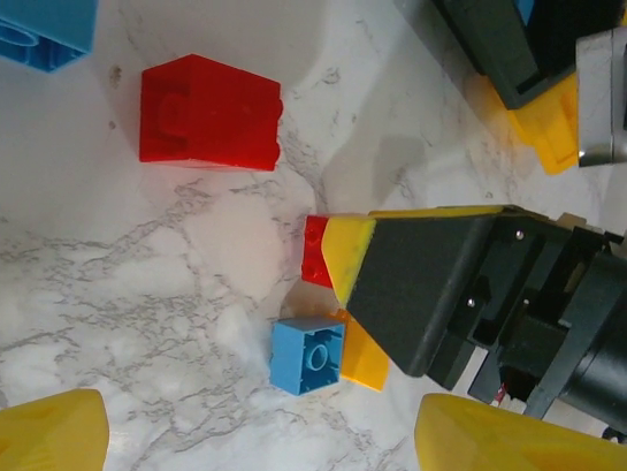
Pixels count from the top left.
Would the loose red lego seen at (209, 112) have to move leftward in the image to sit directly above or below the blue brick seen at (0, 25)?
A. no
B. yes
B
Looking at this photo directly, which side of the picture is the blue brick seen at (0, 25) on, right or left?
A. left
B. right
A
